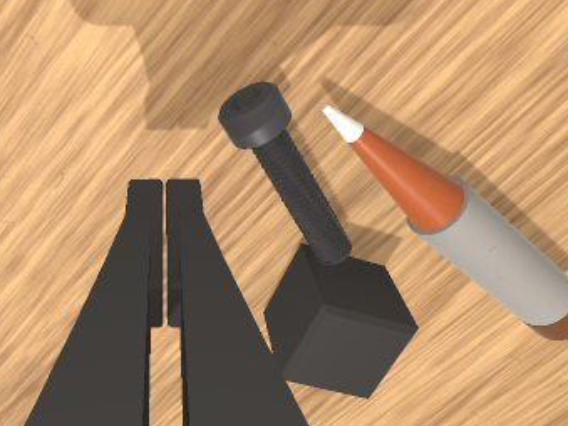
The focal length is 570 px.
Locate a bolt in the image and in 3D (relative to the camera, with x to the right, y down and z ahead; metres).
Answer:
(284,165), at (0.000, -0.012, 0.134)

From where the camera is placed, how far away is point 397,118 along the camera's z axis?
147mm

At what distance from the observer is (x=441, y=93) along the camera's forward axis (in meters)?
0.146

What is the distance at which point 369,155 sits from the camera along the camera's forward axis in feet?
0.451

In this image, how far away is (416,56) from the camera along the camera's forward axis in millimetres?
139

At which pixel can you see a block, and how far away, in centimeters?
(337, 324), 14.6 centimeters

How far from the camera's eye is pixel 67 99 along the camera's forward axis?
0.127 m

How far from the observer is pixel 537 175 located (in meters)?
0.166

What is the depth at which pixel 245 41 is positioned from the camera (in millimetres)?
128

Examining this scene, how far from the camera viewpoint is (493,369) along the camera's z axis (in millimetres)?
208

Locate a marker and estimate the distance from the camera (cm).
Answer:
(473, 235), 14.9 cm
